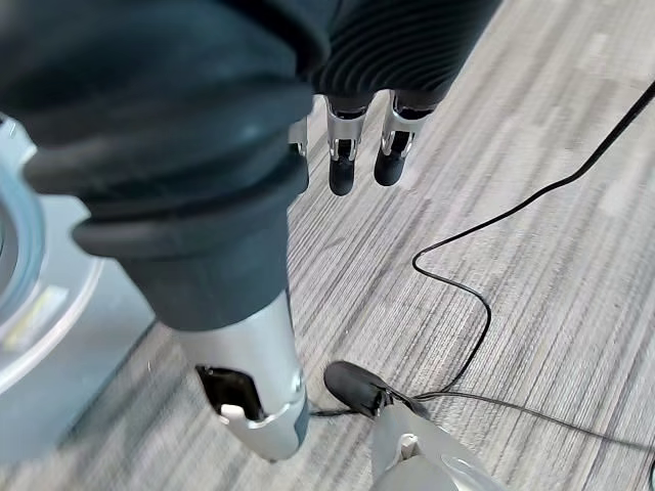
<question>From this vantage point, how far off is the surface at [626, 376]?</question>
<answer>0.534 metres.</answer>
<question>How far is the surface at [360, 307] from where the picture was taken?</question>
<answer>0.634 metres.</answer>
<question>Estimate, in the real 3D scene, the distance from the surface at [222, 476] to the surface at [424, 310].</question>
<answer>0.468 metres.</answer>
